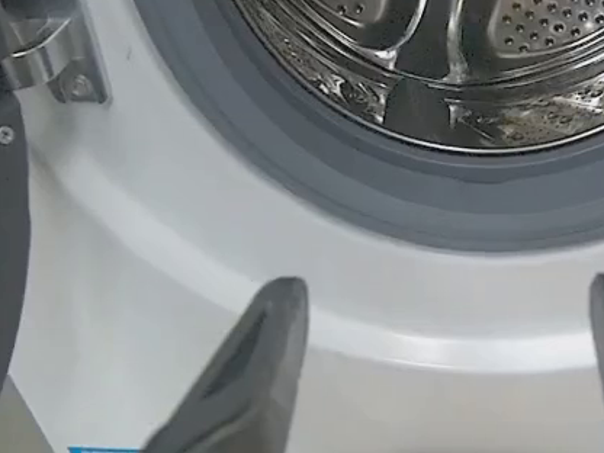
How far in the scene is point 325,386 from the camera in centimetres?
45.3

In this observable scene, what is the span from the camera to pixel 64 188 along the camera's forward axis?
39.4cm

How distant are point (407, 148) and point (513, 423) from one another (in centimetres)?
19.2

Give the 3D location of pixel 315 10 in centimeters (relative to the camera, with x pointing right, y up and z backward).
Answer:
(0.7, 12.3, -41.7)

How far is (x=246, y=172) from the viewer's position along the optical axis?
39.0cm

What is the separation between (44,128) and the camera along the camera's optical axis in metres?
0.381

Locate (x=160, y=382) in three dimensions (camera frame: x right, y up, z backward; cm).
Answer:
(-8.9, -10.0, -47.5)

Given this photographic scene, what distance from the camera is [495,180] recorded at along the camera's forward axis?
410mm

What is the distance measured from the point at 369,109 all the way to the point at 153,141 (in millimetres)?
132

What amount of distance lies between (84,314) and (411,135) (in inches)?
8.71

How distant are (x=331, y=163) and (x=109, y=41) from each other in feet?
0.391

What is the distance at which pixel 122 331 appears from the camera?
0.450 m

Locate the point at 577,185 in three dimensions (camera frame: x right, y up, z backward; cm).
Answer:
(14.9, 2.3, -37.5)

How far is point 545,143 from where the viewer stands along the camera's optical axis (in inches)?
16.57

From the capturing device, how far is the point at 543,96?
411mm

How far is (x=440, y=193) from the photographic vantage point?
39.6 centimetres
